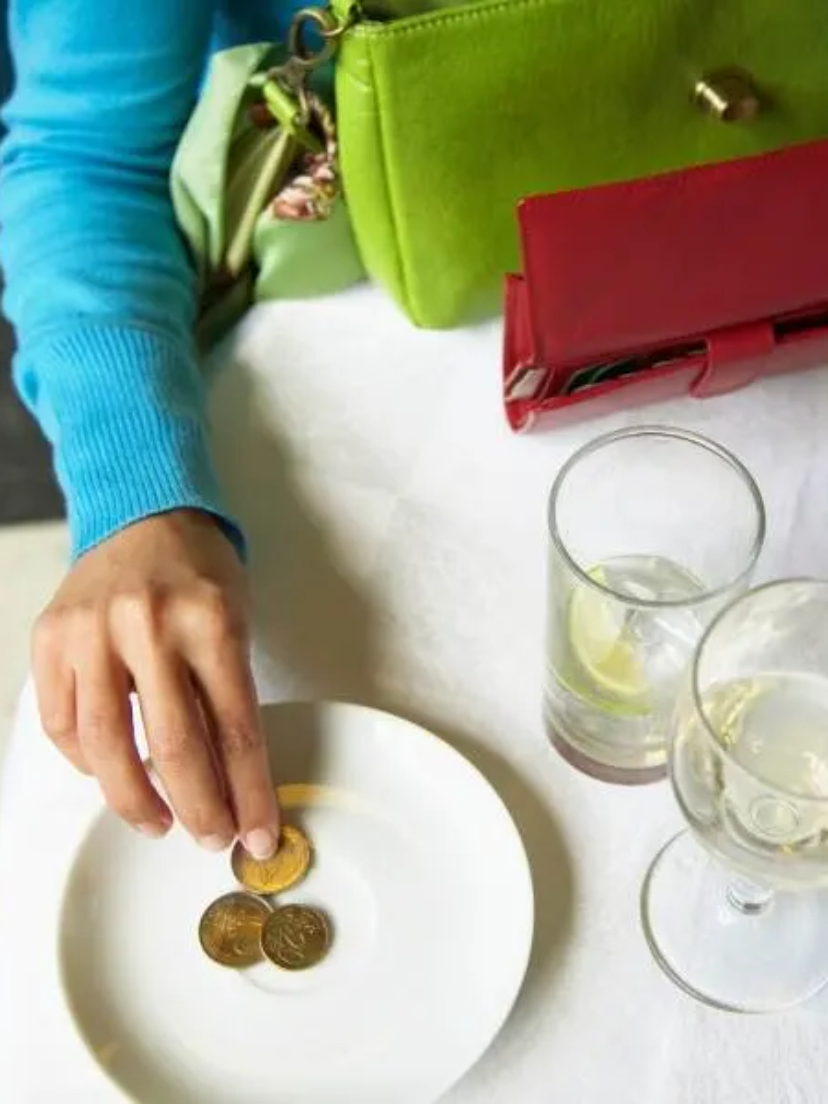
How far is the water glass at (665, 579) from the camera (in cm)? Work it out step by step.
Endpoints: (652, 426), (645, 783)
True span ≈ 13.9 cm
Apparent span = √((652 − 645)² + (783 − 426)²) = 357 px
Focal length ≈ 1440 px
Depth = focal length × true span ÷ apparent span = 1440 × 13.9 ÷ 357 = 56.1 cm
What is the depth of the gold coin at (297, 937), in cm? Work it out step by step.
Endpoints: (260, 937), (334, 937)
True span ≈ 2.6 cm
Apparent span = 334 − 260 = 74 px
Depth = focal length × true span ÷ apparent span = 1440 × 2.6 ÷ 74 = 50.6 cm
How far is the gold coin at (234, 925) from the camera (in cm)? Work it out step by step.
Endpoints: (237, 890), (236, 969)
True span ≈ 2.8 cm
Apparent span = √((237 − 236)² + (969 − 890)²) = 79 px
Depth = focal length × true span ÷ apparent span = 1440 × 2.8 ÷ 79 = 51.0 cm
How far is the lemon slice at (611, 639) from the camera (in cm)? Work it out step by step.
Endpoints: (588, 571), (639, 697)
True span ≈ 5.1 cm
Apparent span = √((639 − 588)² + (697 − 571)²) = 136 px
Depth = focal length × true span ÷ apparent span = 1440 × 5.1 ÷ 136 = 54.0 cm
